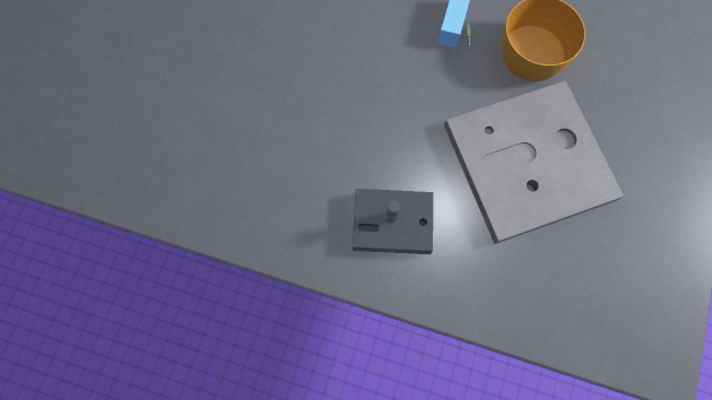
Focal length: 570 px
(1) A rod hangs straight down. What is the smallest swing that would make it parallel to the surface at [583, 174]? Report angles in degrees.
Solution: 90
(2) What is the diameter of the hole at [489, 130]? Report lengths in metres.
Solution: 0.012
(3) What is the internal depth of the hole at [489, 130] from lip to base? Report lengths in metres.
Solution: 0.009
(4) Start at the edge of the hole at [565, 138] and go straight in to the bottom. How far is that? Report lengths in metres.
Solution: 0.009
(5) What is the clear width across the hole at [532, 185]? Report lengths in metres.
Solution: 0.016
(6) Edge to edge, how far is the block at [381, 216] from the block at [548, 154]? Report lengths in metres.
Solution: 0.055
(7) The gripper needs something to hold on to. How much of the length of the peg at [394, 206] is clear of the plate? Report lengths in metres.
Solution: 0.057
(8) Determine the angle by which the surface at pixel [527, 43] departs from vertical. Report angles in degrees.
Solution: 90
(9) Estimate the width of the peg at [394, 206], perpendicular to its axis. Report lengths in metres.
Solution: 0.015
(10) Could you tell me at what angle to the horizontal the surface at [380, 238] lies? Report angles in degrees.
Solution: 0
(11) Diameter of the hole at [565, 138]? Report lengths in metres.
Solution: 0.030
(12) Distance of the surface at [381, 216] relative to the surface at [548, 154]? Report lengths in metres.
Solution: 0.242
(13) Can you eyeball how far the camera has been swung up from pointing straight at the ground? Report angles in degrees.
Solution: 16
